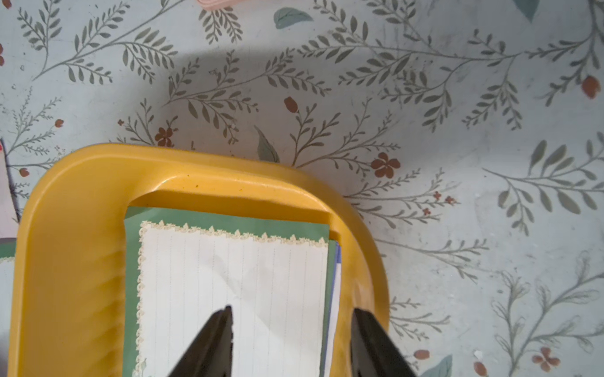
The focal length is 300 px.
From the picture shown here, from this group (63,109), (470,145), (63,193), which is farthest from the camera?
(63,109)

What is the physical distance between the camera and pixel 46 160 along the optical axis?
203mm

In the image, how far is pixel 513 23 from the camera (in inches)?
6.03

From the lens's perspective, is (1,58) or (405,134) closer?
(405,134)

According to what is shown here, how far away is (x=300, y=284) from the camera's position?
0.176 m

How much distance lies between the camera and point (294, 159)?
0.179 m

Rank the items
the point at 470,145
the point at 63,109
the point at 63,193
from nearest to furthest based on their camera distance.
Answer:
the point at 63,193 → the point at 470,145 → the point at 63,109

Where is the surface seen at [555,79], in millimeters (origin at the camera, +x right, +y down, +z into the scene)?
(133, -54, 154)

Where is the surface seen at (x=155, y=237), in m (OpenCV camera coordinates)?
(-0.090, 0.027, 0.183)

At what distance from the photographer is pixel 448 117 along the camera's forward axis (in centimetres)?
16.4

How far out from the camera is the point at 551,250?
165 millimetres

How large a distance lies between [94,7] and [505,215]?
0.914 ft

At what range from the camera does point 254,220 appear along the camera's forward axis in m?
0.173

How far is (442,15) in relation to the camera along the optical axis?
0.157m

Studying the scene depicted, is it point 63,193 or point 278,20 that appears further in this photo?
point 278,20

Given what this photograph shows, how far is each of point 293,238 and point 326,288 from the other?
33 millimetres

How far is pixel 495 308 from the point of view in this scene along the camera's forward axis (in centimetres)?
17.3

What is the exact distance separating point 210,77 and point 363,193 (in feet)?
0.375

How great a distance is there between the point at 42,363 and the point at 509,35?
0.285m

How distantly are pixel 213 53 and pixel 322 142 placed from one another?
0.085 meters

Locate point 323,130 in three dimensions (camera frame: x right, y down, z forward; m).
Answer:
(0.013, -0.033, 0.174)

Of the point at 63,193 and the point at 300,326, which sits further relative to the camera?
the point at 300,326

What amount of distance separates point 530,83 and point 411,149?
0.068 m
